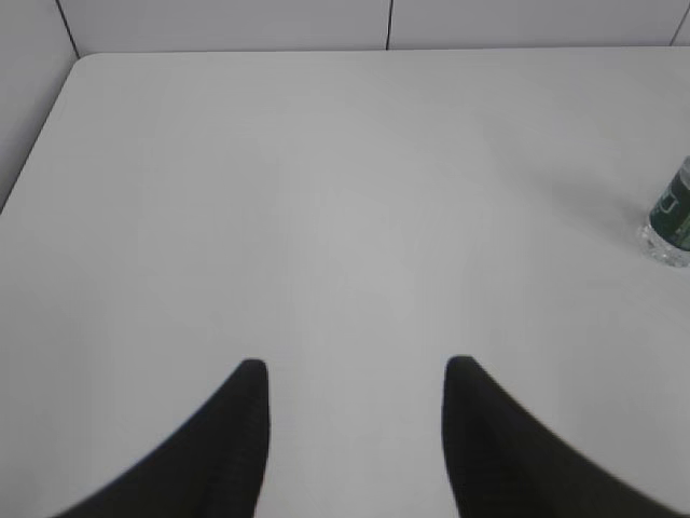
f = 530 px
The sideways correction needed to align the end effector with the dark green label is 263 millimetres right.
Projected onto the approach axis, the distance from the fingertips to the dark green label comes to 321 millimetres.
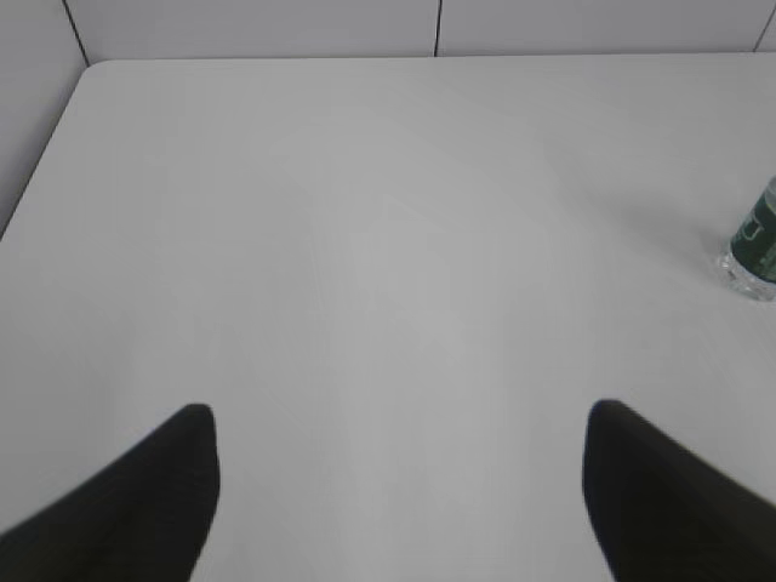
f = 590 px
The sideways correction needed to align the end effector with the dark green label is 264 millimetres right.
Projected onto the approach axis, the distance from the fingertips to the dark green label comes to 322 millimetres.
